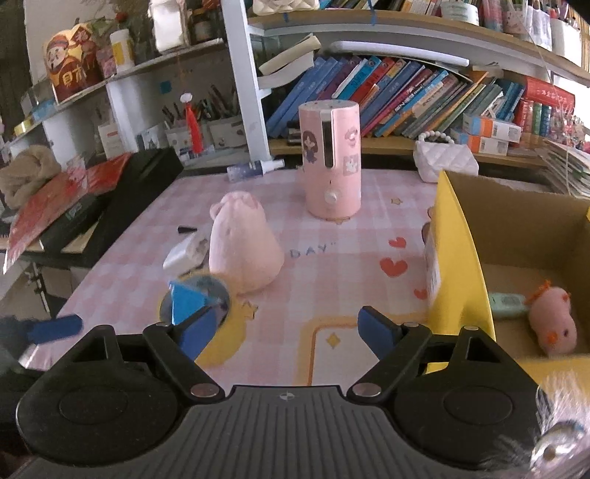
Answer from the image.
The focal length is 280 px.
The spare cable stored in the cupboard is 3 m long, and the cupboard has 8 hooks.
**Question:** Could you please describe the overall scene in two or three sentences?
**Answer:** A black gripper with blue-tipped fingers reaches over a table with a pink checked covering, where a pink plush, a pink cylindrical object and a large open box are placed. Behind it, shelves hold a long row of leaning books along with assorted containers and small items.

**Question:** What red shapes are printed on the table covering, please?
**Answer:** Red hearts

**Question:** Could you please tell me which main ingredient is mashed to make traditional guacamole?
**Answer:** Ripe avocado

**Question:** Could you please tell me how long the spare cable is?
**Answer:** The spare cable is 3 m long.

**Question:** how big is the plush at column 245, row 243 lengthwise
Tell me briefly.
**Answer:** Roughly 0.103 meters at its longest.

**Question:** Estimate the plush at column 245, row 243's real width, not how big it looks in the image. Tell me briefly.
**Answer:** Just about 0.073 meters.

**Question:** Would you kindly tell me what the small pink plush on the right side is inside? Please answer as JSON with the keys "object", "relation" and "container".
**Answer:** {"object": "small pink plush", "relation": "in", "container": "open yellow box"}

